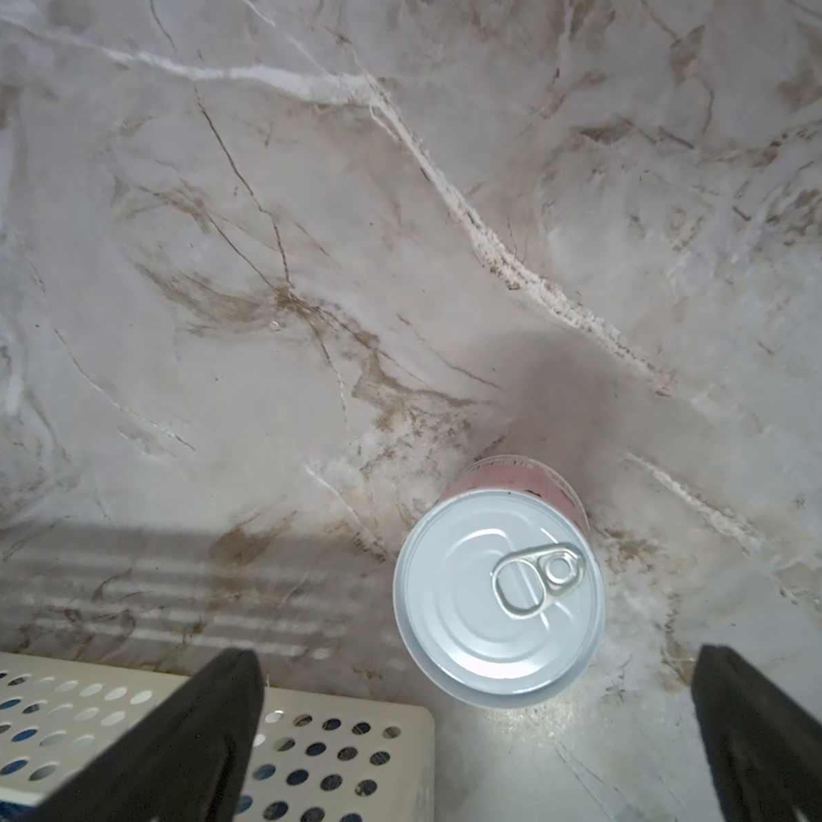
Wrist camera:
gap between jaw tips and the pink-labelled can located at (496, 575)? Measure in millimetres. About 67 mm
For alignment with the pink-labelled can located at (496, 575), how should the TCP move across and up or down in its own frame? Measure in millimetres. Right by 5 mm; down by 33 mm
